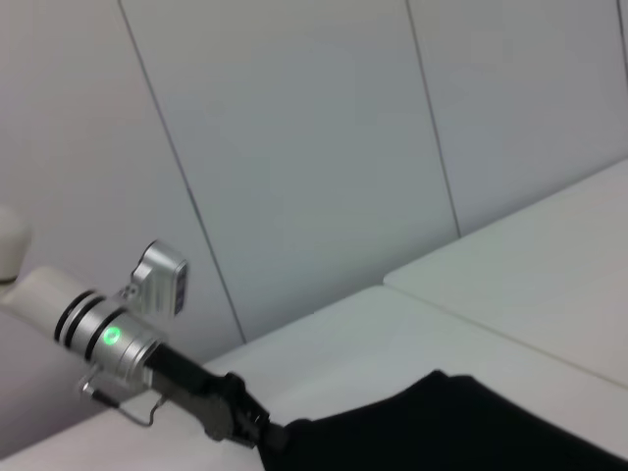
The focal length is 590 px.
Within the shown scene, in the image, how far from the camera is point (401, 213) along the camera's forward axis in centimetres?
96.6

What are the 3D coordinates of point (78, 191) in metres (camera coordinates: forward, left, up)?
(0.792, 0.320, 0.060)

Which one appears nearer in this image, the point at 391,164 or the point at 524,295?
the point at 524,295

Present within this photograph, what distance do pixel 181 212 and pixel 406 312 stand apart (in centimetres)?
34.4

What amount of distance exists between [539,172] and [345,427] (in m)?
0.653

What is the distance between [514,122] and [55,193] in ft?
2.349

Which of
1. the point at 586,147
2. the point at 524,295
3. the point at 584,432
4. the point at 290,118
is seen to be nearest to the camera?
the point at 584,432

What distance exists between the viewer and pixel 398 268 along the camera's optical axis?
98.5 centimetres

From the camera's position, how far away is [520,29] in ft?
3.150

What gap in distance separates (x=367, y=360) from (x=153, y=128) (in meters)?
0.418

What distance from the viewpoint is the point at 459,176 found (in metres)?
0.987

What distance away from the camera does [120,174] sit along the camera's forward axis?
804 millimetres

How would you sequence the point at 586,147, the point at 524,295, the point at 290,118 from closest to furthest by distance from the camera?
1. the point at 524,295
2. the point at 290,118
3. the point at 586,147

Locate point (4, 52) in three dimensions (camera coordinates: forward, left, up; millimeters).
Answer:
(726, 382, 224)

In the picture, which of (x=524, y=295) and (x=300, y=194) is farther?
(x=300, y=194)

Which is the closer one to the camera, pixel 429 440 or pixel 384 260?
pixel 429 440

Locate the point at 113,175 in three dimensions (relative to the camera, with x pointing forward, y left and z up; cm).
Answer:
(80.1, 27.7, 8.3)

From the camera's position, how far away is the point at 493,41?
3.112 ft

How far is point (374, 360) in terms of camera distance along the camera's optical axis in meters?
0.695

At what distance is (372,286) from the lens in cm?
97.3

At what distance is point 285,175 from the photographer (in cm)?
88.3

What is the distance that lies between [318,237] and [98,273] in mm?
322

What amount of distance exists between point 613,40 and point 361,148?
0.491m
